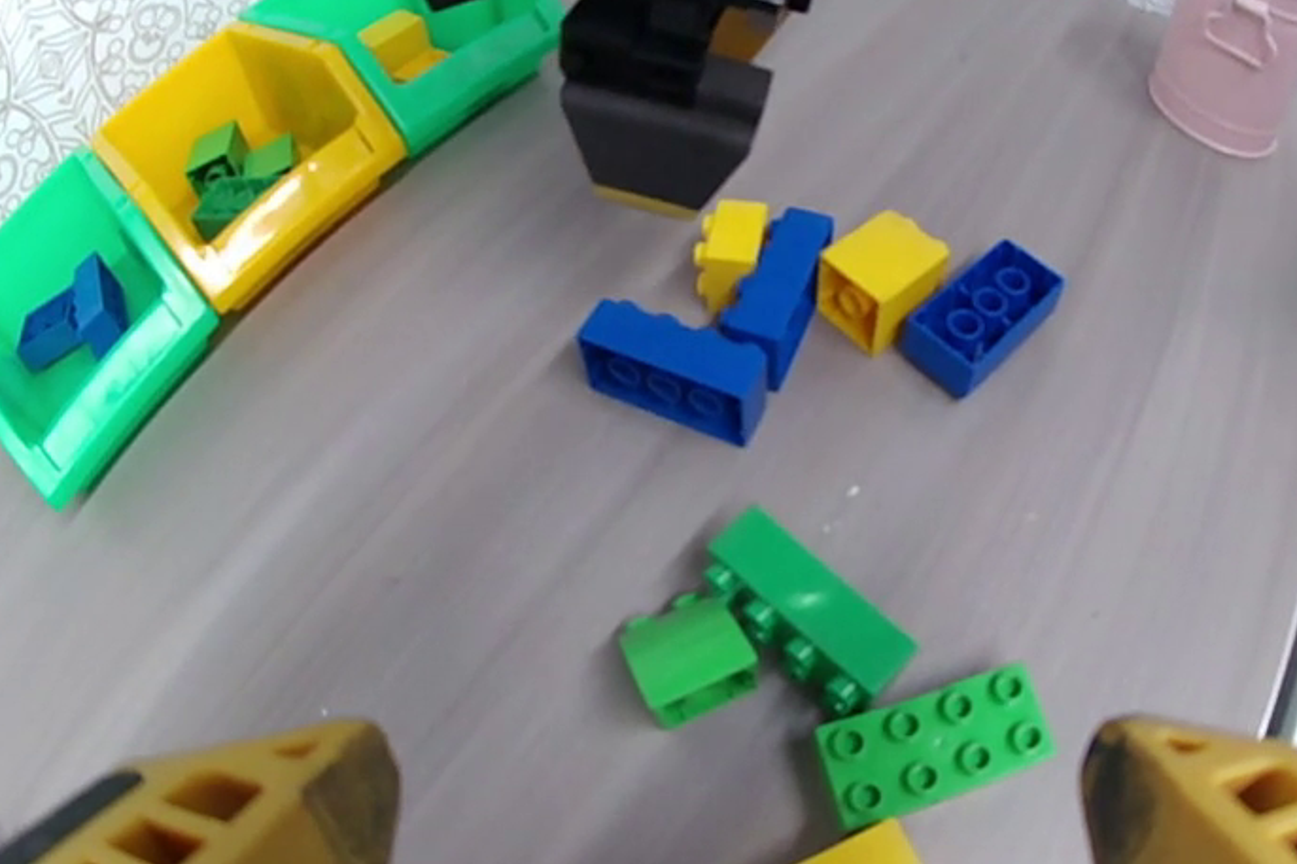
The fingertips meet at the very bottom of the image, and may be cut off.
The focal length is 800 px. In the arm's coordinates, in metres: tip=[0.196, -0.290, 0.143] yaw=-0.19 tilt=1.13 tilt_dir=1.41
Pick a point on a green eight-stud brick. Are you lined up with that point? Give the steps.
Green eight-stud brick: at (934, 743)
Where the gripper would land, going straight down: (745, 851)
Offset right in the image: about 0.053 m
Offset up in the image: about 0.026 m
Image right, in the arm's axes = (cos(yaw), sin(yaw)) = (cos(-0.19), sin(-0.19)) = (0.982, -0.189)
Image up, in the arm's axes = (-sin(yaw), cos(yaw)) = (0.189, 0.982)
Move = offset right * image right + offset up * image up = 0.053 * (0.982, -0.189) + 0.026 * (0.189, 0.982) = (0.057, 0.016) m
Target = tip + move = (0.196, -0.290) + (0.057, 0.016) = (0.253, -0.274) m
Distance to move = sqrt(0.057^2 + 0.016^2) = 0.059 m
Lined up (within 0.02 m)? 0.059 >= 0.02, so no
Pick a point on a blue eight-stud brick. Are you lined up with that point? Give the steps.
Blue eight-stud brick: at (982, 316)
Where the gripper would land, going straight down: (745, 851)
Offset right in the image: about 0.090 m
Offset up in the image: about 0.176 m
Image right, in the arm's axes = (cos(yaw), sin(yaw)) = (cos(-0.19), sin(-0.19)) = (0.982, -0.189)
Image up, in the arm's axes = (-sin(yaw), cos(yaw)) = (0.189, 0.982)
Move = offset right * image right + offset up * image up = 0.090 * (0.982, -0.189) + 0.176 * (0.189, 0.982) = (0.122, 0.156) m
Target = tip + move = (0.196, -0.290) + (0.122, 0.156) = (0.318, -0.134) m
Distance to move = sqrt(0.122^2 + 0.156^2) = 0.198 m
Lined up (within 0.02 m)? 0.198 >= 0.02, so no
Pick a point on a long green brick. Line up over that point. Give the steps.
Long green brick: at (810, 605)
Where the gripper would land, going straight down: (745, 851)
Offset right in the image: about 0.019 m
Offset up in the image: about 0.066 m
Image right, in the arm's axes = (cos(yaw), sin(yaw)) = (cos(-0.19), sin(-0.19)) = (0.982, -0.189)
Image up, in the arm's axes = (-sin(yaw), cos(yaw)) = (0.189, 0.982)
Move = offset right * image right + offset up * image up = 0.019 * (0.982, -0.189) + 0.066 * (0.189, 0.982) = (0.031, 0.061) m
Target = tip + move = (0.196, -0.290) + (0.031, 0.061) = (0.227, -0.229) m
Distance to move = sqrt(0.031^2 + 0.061^2) = 0.068 m
Lined up to begin with (within 0.02 m)? 0.068 >= 0.02, so no
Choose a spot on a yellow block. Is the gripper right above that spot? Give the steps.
Yellow block: at (881, 278)
Where the gripper would land, going straight down: (745, 851)
Offset right in the image: about 0.052 m
Offset up in the image: about 0.185 m
Image right, in the arm's axes = (cos(yaw), sin(yaw)) = (cos(-0.19), sin(-0.19)) = (0.982, -0.189)
Image up, in the arm's axes = (-sin(yaw), cos(yaw)) = (0.189, 0.982)
Move = offset right * image right + offset up * image up = 0.052 * (0.982, -0.189) + 0.185 * (0.189, 0.982) = (0.086, 0.172) m
Target = tip + move = (0.196, -0.290) + (0.086, 0.172) = (0.282, -0.118) m
Distance to move = sqrt(0.086^2 + 0.172^2) = 0.192 m
Lined up (within 0.02 m)? 0.192 >= 0.02, so no
